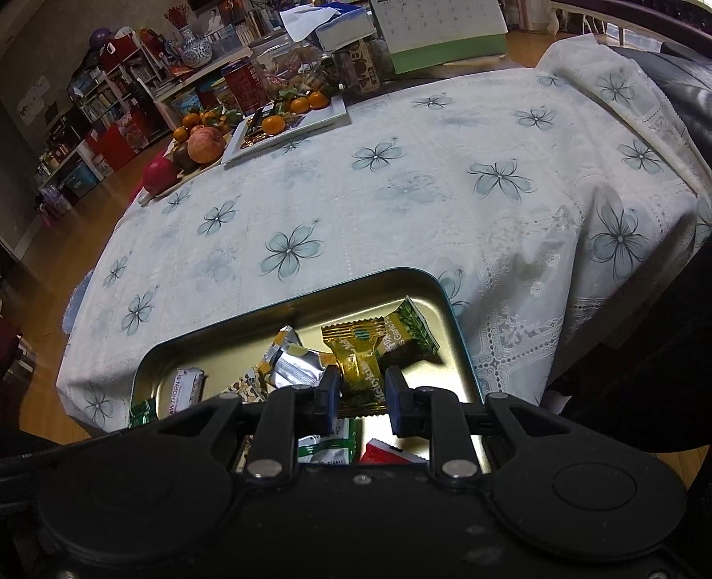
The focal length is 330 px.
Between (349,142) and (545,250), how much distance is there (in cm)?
34.5

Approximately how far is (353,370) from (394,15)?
0.635 m

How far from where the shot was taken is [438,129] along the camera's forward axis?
437 mm

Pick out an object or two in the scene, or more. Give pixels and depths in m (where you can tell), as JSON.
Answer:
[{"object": "black chair", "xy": [681, 89]}, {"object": "gold-wrapped candy", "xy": [356, 356], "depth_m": 0.154}, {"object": "open gold-lined tin", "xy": [445, 308]}]

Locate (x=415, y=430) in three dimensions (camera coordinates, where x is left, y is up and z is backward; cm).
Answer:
(-1.6, -4.3, -9.5)

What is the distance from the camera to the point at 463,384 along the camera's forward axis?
217mm

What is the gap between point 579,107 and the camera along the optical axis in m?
0.392

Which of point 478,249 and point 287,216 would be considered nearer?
point 478,249

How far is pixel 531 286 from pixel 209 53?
2.908m

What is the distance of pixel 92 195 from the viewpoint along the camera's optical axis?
226.4cm

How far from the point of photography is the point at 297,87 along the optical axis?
0.638m

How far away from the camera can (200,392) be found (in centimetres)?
28.4

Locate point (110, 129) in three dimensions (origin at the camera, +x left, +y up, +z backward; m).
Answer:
(2.272, 1.452, -2.050)

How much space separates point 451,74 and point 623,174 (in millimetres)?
412

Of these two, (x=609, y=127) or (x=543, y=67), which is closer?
(x=609, y=127)

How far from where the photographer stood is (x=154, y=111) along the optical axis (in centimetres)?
211.1

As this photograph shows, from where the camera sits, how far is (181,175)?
2.098 feet

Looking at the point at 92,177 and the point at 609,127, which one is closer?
the point at 609,127
